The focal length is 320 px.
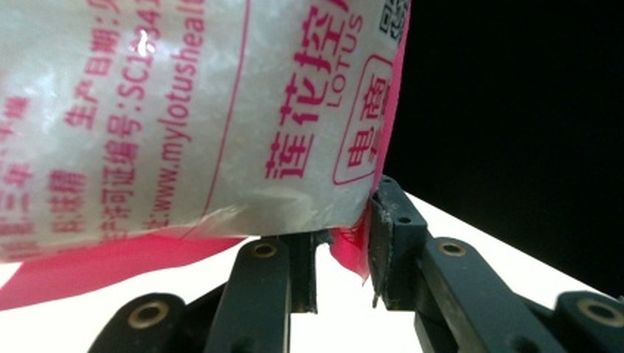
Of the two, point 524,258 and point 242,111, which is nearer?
point 242,111

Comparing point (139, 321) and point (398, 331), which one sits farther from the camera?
point (398, 331)

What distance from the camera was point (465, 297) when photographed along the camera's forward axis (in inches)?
2.32

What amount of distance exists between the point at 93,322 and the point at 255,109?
0.521 ft

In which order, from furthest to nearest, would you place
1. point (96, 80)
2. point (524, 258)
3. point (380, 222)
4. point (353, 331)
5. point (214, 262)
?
point (524, 258) > point (214, 262) > point (353, 331) > point (380, 222) > point (96, 80)

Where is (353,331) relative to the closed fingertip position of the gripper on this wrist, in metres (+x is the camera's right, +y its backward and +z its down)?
(0.015, -0.069, 0.082)

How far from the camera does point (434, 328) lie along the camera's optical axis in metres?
0.07

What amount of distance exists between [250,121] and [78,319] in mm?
159

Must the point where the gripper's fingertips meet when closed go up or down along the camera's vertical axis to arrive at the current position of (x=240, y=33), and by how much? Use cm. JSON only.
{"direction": "up", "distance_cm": 3.2}

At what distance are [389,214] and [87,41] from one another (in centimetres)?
7.0

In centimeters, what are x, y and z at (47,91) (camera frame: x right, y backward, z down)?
(-4.3, -5.2, -1.4)

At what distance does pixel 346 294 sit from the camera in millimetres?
207

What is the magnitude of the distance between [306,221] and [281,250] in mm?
10

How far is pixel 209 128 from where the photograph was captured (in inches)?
2.37

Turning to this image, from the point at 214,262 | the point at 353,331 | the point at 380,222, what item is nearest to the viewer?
the point at 380,222

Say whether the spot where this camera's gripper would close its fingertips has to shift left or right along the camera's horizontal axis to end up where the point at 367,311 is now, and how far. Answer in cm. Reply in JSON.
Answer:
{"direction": "right", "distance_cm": 2.5}

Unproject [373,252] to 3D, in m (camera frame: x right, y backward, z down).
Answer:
(0.017, -0.087, 0.021)

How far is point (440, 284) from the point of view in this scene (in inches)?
2.58

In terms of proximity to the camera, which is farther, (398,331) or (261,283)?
(398,331)

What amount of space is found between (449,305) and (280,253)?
0.04 meters

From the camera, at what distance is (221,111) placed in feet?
0.20

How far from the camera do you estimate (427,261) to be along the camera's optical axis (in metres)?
0.07

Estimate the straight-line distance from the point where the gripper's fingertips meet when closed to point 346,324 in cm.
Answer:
10.8

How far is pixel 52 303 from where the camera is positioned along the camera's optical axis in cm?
15.9

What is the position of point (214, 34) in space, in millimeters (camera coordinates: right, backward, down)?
(-17, -54, -24)

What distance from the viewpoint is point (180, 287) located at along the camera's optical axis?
0.18 m

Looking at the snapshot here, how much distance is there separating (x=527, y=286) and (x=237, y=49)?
0.980ft
